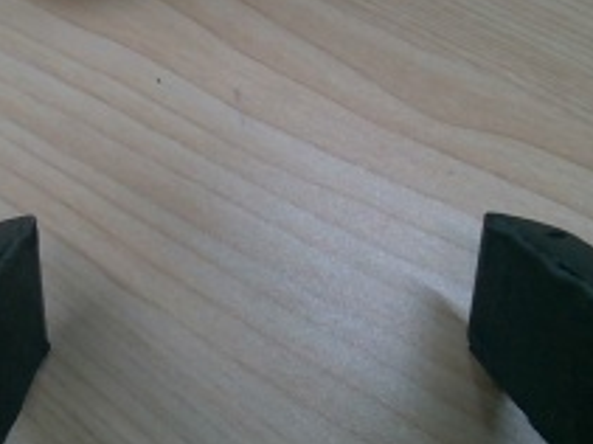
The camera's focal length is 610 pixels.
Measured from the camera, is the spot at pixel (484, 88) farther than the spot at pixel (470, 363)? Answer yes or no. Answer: Yes.
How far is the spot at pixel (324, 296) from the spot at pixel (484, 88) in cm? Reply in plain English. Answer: The estimated distance from the spot at pixel (484, 88) to the spot at pixel (324, 296) is 6.3 cm.
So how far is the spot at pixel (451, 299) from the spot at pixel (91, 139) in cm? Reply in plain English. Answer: The 3D distance between the spot at pixel (451, 299) and the spot at pixel (91, 139) comes to 7.7 cm.
